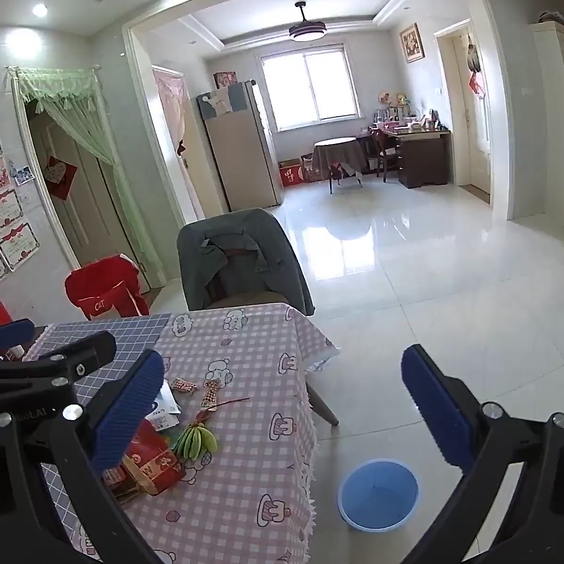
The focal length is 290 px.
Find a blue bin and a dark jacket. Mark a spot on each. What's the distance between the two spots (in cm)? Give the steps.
Blue bin: pixel (377, 497), depth ≈ 69.9 cm
Dark jacket: pixel (270, 266), depth ≈ 129.0 cm
Difference in the image plane ≈ 85.7 cm
Depth difference = 129.0 - 69.9 = 59.1 cm
Total distance = √(difference in the image plane² + depth difference²) = √(85.7² + 59.1²) = 104.1 cm
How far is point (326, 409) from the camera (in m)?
0.981
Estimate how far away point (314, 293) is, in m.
2.002
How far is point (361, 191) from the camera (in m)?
3.730
